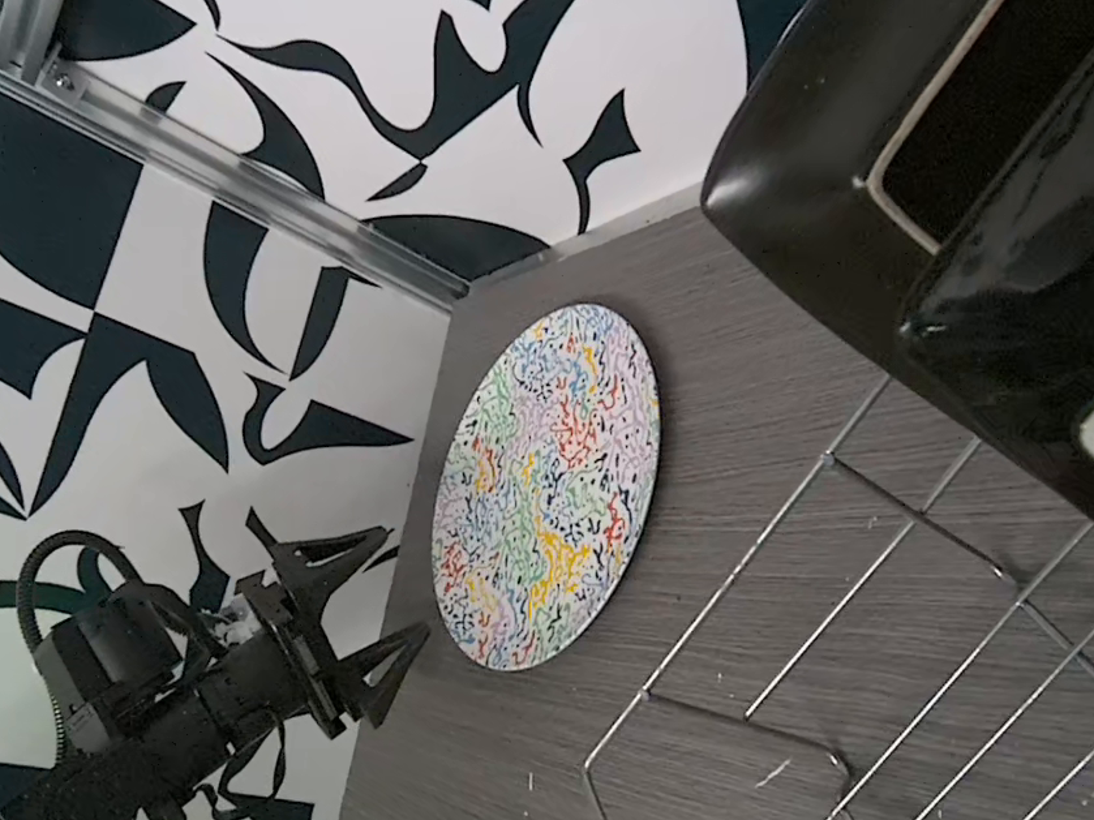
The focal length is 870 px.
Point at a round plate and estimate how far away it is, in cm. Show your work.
Pixel: (543, 498)
Opposite edges: (484, 664), (608, 310)
Apparent size = sqrt((608 - 484)^2 + (664 - 310)^2) = 375 px
True size: about 25.2 cm
Distance = focal length * true size / apparent size = 870 * 25.2 / 375 = 58.5 cm
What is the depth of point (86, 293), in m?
0.709
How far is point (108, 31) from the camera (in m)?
0.641
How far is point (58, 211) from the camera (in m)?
0.701
